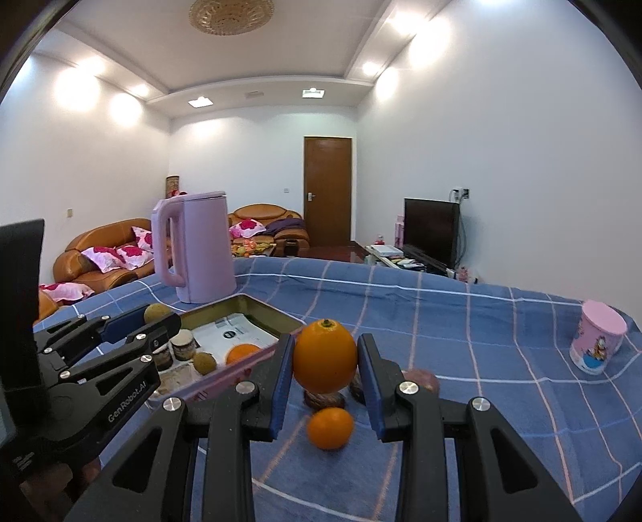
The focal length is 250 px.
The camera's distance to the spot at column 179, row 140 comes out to 3.56 m.
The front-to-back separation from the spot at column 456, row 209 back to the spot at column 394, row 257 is 0.71 m.
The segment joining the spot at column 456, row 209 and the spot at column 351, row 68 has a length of 2.69 m.
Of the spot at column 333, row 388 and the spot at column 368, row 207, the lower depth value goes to the spot at column 333, row 388.
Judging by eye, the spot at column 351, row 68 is 2.48 m from the camera.
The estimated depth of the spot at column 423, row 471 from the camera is 0.04 m.
